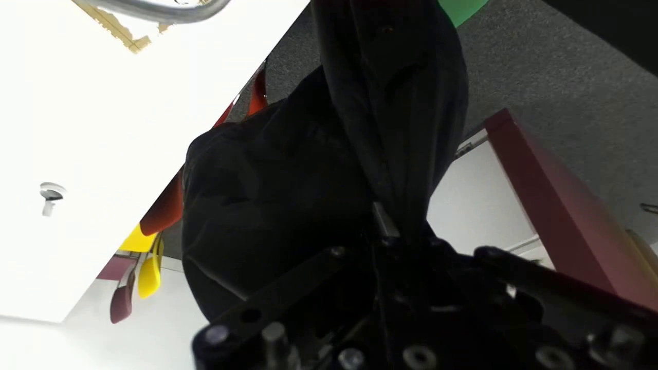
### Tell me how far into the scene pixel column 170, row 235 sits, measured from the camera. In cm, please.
That's 312.6 cm.

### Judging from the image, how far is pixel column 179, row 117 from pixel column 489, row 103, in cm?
My estimate is 181.9 cm.

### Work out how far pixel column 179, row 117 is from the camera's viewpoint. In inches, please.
About 46.5 in.

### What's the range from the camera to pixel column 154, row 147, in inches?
About 50.7 in from the camera.

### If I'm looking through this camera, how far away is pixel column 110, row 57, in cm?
Its depth is about 99.8 cm.

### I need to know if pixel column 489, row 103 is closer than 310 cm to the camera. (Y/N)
Y

